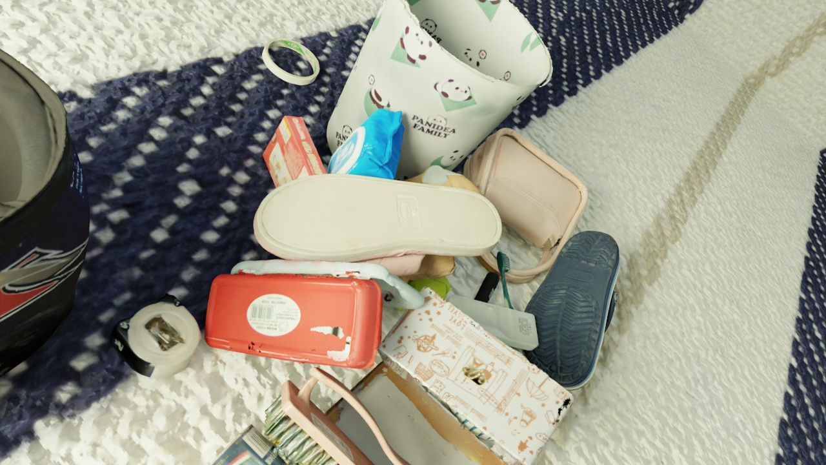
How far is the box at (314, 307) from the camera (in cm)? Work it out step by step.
Edges: (211, 282), (422, 306)
Real size ≈ 20.0 cm
Size in the image = sqrt((422 - 211)^2 + (306 - 282)^2) = 212 px
Focal length ≈ 590 px
Depth = focal length * real size / size in the image = 590 * 20.0 / 212 = 55.7 cm
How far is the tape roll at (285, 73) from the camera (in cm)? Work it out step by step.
Edges: (263, 62), (318, 62)
Real size ≈ 8.3 cm
Size in the image = 318 - 263 = 55 px
Depth = focal length * real size / size in the image = 590 * 8.3 / 55 = 89.0 cm
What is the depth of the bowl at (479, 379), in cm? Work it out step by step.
Edges: (512, 347), (472, 434)
Real size ≈ 11.2 cm
Size in the image = sqrt((512 - 472)^2 + (434 - 347)^2) = 96 px
Depth = focal length * real size / size in the image = 590 * 11.2 / 96 = 68.8 cm
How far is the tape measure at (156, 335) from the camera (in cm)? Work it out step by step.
Edges: (123, 360), (194, 318)
Real size ≈ 7.5 cm
Size in the image = sqrt((194 - 123)^2 + (360 - 318)^2) = 82 px
Depth = focal length * real size / size in the image = 590 * 7.5 / 82 = 54.0 cm
